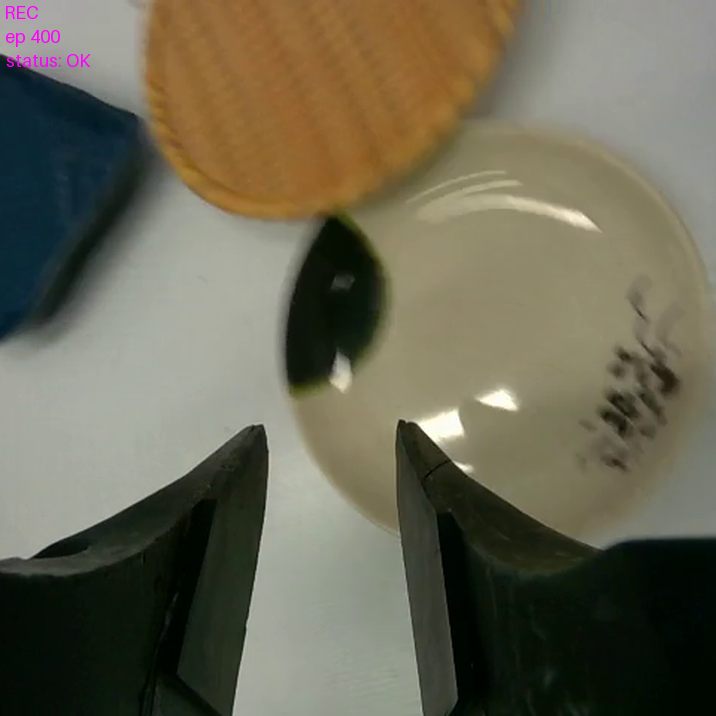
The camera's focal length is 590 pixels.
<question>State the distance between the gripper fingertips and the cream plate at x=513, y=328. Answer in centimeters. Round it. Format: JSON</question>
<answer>{"answer_cm": 10}</answer>
